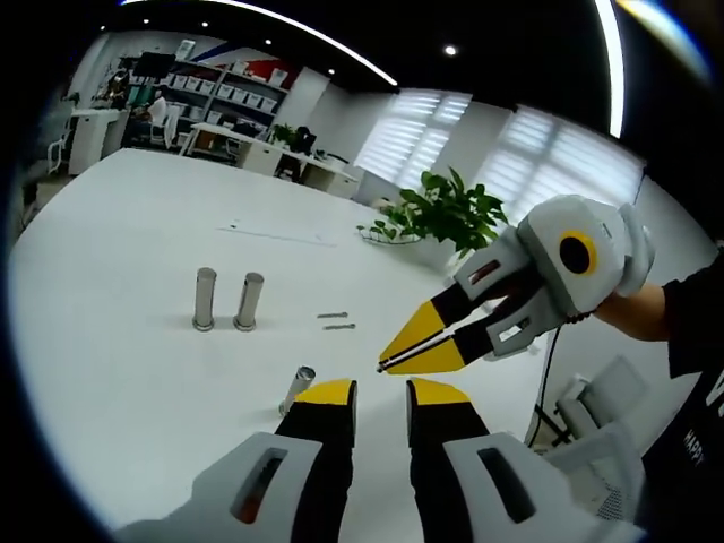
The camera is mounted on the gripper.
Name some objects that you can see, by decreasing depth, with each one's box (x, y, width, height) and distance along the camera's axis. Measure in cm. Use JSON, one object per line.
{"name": "white window blind", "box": [354, 89, 117, 100], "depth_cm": 337.8}
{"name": "white chair", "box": [225, 138, 15, 23], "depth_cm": 305.0}
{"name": "green potted plant", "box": [270, 124, 26, 21], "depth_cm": 271.5}
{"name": "white desk", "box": [180, 123, 180, 76], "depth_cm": 221.2}
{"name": "green potted plant", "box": [357, 167, 151, 97], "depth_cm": 75.5}
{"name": "silver metal pin", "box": [233, 273, 31, 58], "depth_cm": 22.4}
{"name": "silver metal pin", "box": [192, 267, 25, 64], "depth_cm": 19.0}

